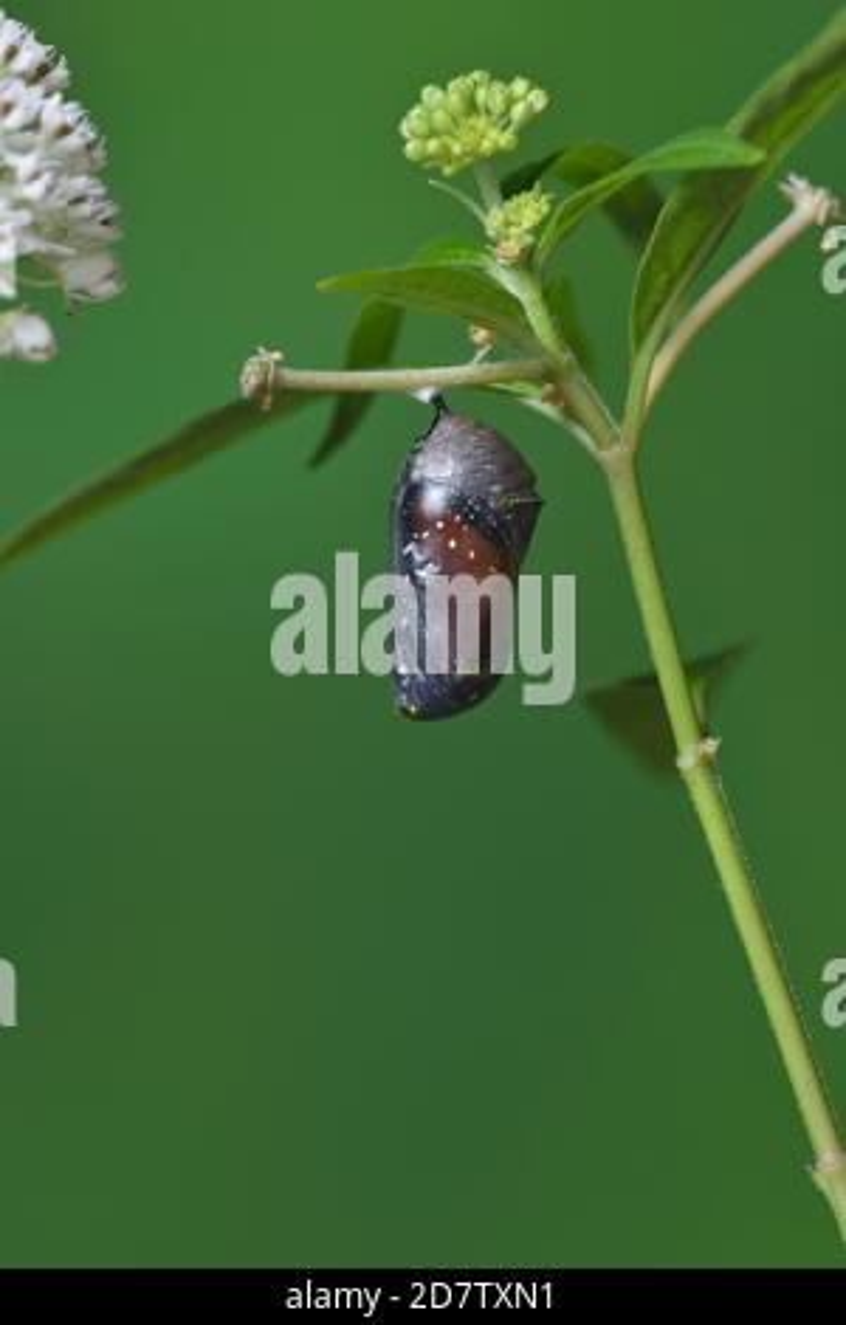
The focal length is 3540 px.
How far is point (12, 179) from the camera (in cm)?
31.2
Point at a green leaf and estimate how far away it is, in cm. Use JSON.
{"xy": [647, 164], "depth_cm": 28.9}
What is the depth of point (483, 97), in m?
0.32
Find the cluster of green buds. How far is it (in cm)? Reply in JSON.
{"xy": [469, 119], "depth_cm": 32.1}
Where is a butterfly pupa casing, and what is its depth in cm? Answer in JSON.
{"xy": [458, 539], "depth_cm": 32.0}
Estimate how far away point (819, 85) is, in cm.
30.1
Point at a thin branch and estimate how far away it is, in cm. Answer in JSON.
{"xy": [379, 379], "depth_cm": 29.1}
